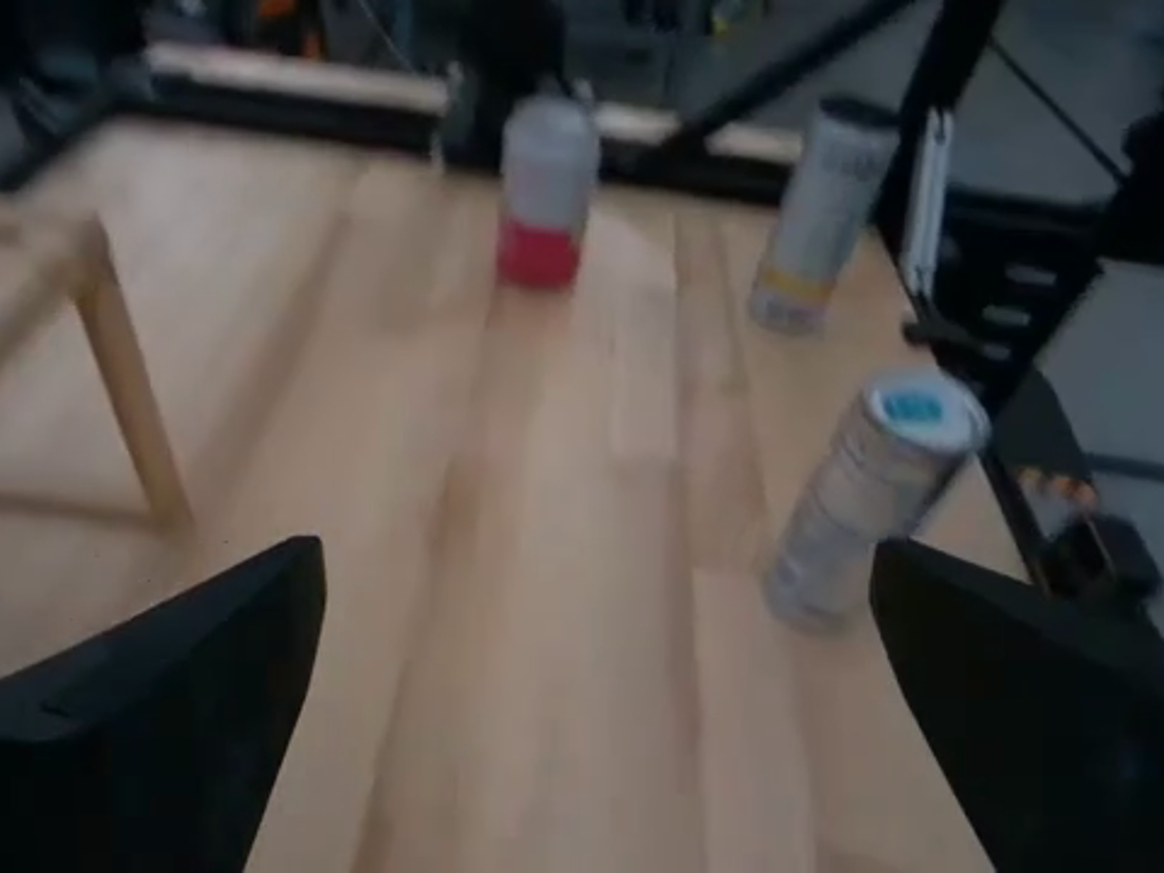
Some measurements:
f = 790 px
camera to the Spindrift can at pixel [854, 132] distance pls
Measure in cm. 49.4
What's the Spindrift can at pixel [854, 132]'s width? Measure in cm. 5.6
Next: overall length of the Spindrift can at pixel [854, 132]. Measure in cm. 16.3
